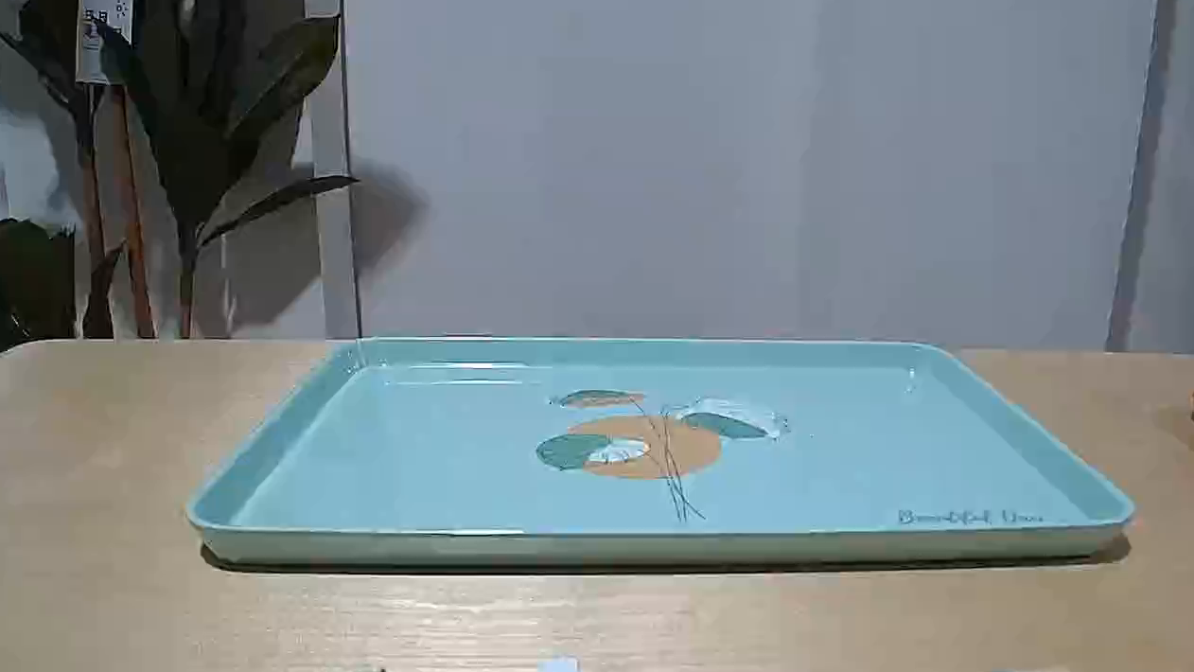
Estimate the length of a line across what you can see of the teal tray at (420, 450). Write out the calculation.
Real size ~ 34.4 cm
Opposite edges: (237, 451), (1070, 451)
Size in pixels = 1070 - 237 = 833 px
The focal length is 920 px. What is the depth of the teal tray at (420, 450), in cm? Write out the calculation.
Depth = focal length * real size / size in pixels = 920 * 34.4 / 833 = 38.0 cm
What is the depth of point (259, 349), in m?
0.529
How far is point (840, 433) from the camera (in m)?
0.431
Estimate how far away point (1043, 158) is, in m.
1.460
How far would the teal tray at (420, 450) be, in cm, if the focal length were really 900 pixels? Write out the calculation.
Depth = focal length * real size / size in pixels = 900 * 34.4 / 833 = 37.2 cm
